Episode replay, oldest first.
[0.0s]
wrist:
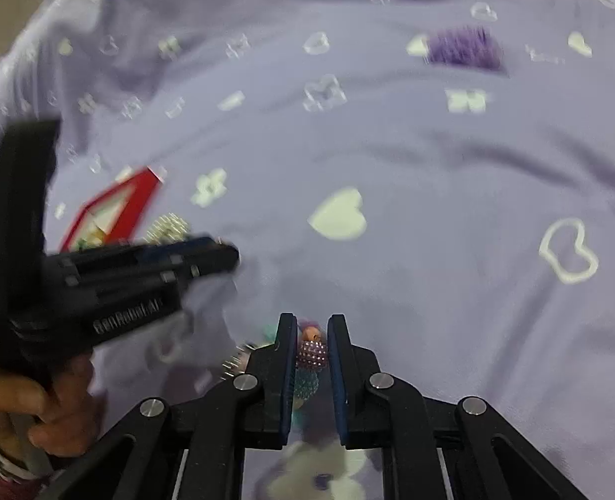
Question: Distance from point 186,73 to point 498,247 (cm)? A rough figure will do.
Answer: Close to 53 centimeters.

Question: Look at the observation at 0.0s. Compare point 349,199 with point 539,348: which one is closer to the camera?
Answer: That's point 539,348.

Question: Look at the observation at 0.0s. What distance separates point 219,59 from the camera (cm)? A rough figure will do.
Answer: I'd say 42 centimeters.

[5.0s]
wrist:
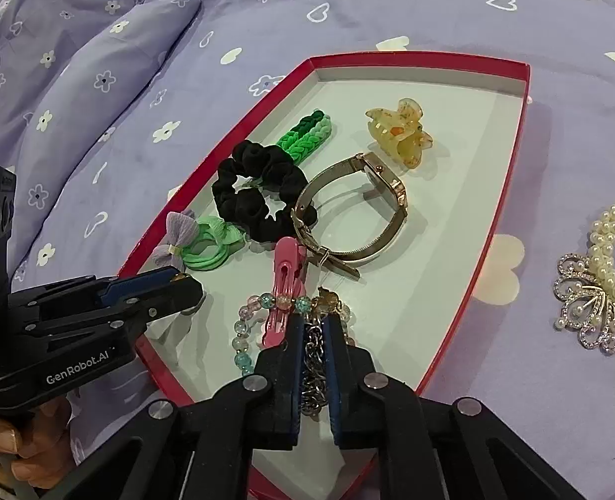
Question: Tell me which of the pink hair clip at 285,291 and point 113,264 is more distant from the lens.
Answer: Probably point 113,264.

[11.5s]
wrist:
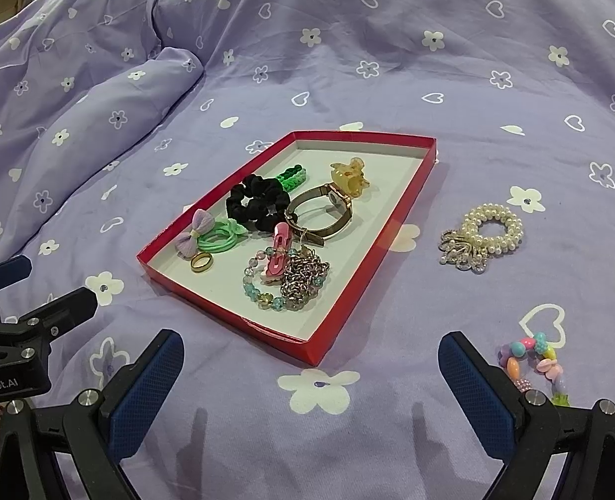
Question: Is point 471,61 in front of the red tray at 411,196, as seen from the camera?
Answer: no

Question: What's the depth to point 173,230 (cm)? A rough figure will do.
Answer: 31 centimeters.

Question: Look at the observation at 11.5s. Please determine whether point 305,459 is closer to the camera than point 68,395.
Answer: yes

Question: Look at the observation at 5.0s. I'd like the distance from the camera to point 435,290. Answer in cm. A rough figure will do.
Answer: Roughly 13 centimeters.

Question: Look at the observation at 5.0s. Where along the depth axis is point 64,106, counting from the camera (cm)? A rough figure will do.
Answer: I'd say 38 centimeters.

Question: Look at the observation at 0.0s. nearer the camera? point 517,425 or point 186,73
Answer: Point 517,425 is closest.

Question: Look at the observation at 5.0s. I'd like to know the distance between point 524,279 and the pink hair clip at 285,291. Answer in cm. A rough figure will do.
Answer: The distance is about 12 centimeters.

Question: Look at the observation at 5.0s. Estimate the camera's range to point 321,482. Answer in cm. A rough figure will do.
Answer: The camera is 10 centimeters from point 321,482.

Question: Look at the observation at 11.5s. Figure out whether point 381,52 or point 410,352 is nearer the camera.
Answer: Point 410,352 is nearer the lens.

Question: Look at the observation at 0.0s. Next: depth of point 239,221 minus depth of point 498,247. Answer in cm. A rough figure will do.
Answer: Just about 10 centimeters.

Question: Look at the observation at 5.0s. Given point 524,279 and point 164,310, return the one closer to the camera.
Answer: Point 524,279 is nearer the lens.

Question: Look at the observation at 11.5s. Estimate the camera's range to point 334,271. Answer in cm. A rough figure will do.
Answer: I'd say 24 centimeters.

